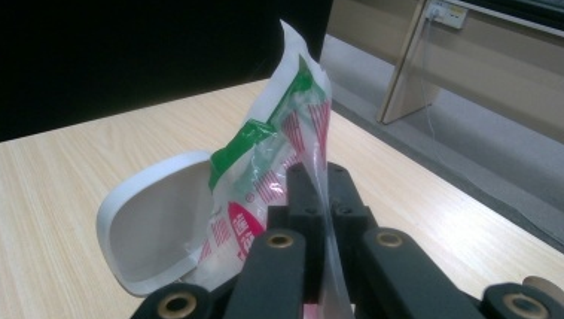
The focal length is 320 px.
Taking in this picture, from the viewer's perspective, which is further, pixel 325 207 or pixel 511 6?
pixel 511 6

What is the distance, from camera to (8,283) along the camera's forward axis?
0.274m

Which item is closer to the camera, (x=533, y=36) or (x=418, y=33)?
(x=533, y=36)

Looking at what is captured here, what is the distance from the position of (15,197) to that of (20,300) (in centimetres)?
12.9

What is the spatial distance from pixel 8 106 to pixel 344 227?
2.207ft

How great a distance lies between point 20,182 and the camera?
1.184 feet

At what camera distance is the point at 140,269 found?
16.8 cm

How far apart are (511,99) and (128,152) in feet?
5.131

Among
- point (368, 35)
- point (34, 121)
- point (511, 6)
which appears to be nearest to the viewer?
point (34, 121)

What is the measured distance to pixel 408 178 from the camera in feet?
1.539

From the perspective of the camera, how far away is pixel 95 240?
317 millimetres

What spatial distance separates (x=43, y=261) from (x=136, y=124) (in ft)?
0.762

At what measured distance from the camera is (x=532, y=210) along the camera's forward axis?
1498mm

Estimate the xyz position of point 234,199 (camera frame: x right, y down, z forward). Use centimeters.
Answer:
(-2.0, 1.7, 13.7)

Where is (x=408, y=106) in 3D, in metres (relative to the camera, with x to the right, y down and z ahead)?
(0.749, -0.312, 1.914)

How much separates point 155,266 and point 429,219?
1.134ft

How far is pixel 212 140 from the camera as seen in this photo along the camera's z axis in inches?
18.39

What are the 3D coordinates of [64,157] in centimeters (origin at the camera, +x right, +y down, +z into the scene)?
(-27.1, -0.3, 40.1)

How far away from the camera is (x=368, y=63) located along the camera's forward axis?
2597mm

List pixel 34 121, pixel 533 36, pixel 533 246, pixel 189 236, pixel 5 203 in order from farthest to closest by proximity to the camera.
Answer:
pixel 533 36 > pixel 34 121 > pixel 533 246 > pixel 5 203 > pixel 189 236

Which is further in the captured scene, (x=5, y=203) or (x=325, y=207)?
(x=5, y=203)

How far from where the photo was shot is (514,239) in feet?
1.310

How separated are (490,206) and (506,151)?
1.871 feet
